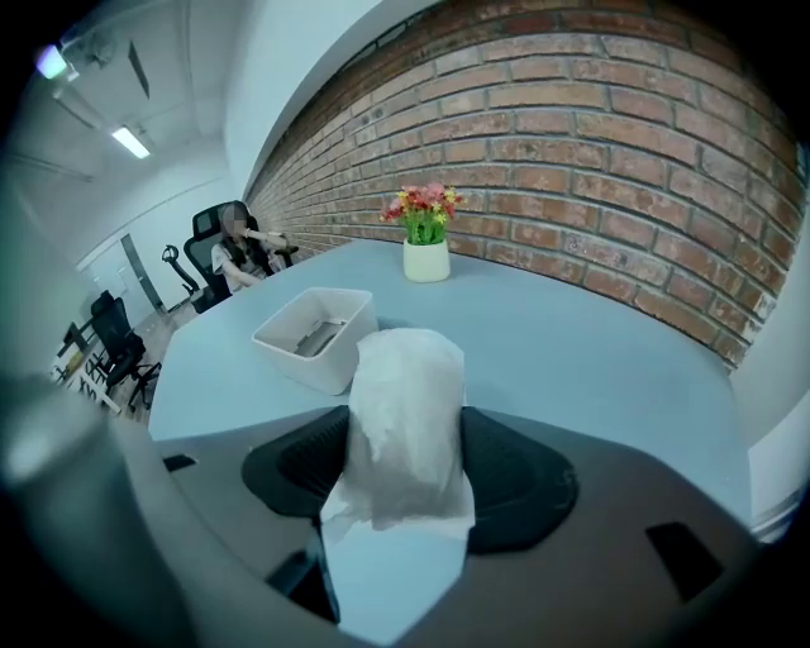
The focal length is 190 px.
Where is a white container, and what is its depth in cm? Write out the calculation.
Location: (425, 263)
Endpoints: (404, 261), (448, 260)
Apparent size = √((448 − 404)² + (261 − 260)²) = 44 px
True size ≈ 9.1 cm
Depth = focal length × true size ÷ apparent size = 190 × 9.1 ÷ 44 = 39.3 cm
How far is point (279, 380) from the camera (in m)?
0.227
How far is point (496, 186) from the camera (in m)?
0.340
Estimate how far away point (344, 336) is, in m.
0.202
